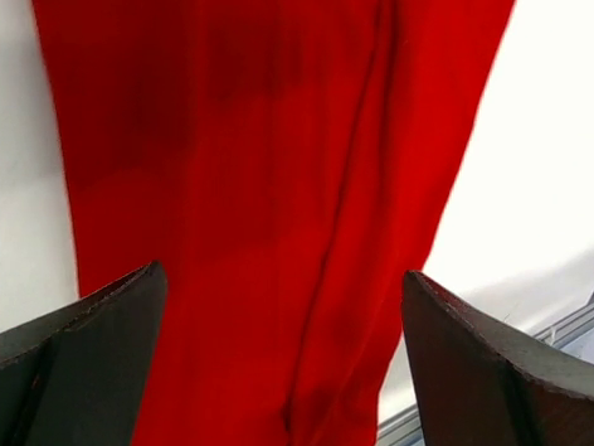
Input: How far does pixel (516, 125) lie from the point of view of this shot? In inches, please.
Output: 13.1 inches
Input: At what distance from the camera does pixel (162, 355) appear? In inches, please.
Output: 9.5 inches
Input: closest to cam between pixel (122, 413) and pixel (359, 154)?
Output: Pixel (122, 413)
Input: Let me know the depth of pixel (128, 141). In inches, please.
Output: 7.0 inches
Input: Give me the range from the camera to pixel (535, 189). In inches, please.
Output: 15.7 inches
Input: Find the depth of pixel (212, 97). In inches, please.
Output: 7.4 inches
Input: how far is it pixel (359, 154) to pixel (128, 141)
In inches, please.
Output: 4.6 inches
